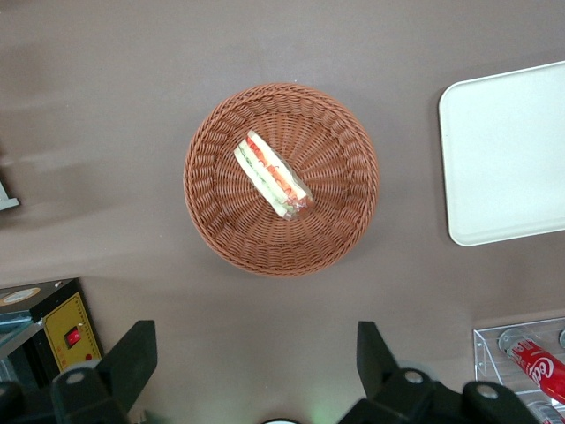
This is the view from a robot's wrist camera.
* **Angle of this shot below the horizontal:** 77 deg
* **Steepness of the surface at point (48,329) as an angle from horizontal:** 89 deg
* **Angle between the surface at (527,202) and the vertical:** 90 deg
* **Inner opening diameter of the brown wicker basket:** 274 millimetres
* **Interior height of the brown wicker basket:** 46 millimetres
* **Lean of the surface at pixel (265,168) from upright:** 47 deg
